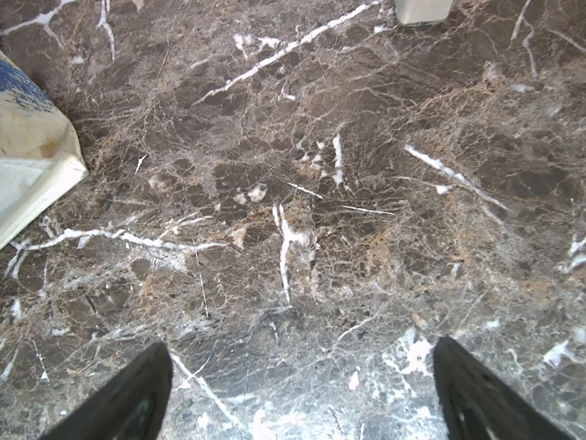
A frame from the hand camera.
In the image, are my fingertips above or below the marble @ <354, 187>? Below.
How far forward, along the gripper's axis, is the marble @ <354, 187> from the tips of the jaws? 13.4cm.
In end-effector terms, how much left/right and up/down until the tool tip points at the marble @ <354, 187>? Right 4.1cm / up 0.0cm.
